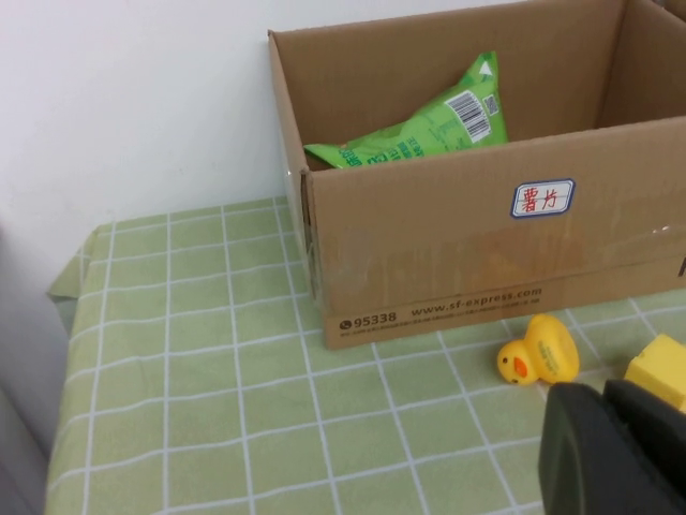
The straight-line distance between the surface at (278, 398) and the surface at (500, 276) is 17.4 centimeters.
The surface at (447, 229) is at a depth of 40.5 centimeters.
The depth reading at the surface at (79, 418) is 43.5 centimeters.
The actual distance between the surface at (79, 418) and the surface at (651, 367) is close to 36.8 centimeters.
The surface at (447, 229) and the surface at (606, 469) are 32.9 centimeters apart.
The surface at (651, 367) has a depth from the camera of 40.0 centimeters.
